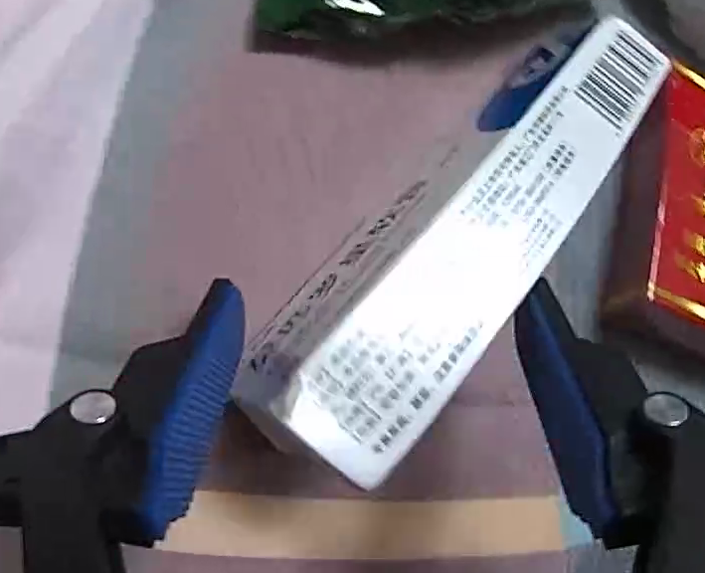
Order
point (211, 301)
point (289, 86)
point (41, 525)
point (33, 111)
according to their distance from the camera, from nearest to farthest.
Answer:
point (41, 525), point (211, 301), point (33, 111), point (289, 86)

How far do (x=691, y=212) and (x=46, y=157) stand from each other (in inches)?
6.83

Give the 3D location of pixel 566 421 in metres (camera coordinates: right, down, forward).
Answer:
(0.032, 0.022, 0.090)

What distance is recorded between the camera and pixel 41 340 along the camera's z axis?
0.12m

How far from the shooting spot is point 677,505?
6.3 centimetres

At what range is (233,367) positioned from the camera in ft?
0.36

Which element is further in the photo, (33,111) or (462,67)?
(462,67)

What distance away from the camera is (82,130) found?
5.29 inches

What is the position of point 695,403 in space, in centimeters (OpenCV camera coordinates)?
(10.5, 4.2, 16.8)

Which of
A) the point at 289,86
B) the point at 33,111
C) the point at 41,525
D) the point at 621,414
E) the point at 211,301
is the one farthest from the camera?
the point at 289,86

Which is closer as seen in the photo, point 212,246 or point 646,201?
point 212,246

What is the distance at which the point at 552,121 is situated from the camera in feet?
0.42

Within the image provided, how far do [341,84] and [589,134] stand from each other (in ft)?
0.22

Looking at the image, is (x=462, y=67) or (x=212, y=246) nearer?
(x=212, y=246)

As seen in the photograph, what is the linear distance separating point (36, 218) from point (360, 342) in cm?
8.1

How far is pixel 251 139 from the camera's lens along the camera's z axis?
0.15 m

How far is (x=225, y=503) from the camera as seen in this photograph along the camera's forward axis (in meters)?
0.13

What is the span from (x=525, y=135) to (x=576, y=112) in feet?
0.06

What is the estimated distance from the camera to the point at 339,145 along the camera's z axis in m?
0.15

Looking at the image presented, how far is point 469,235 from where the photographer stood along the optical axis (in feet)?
0.38

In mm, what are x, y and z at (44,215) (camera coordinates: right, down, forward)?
(-71, -13, 129)

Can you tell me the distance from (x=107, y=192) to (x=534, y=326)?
9.8 cm

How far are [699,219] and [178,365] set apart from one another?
14.6 cm
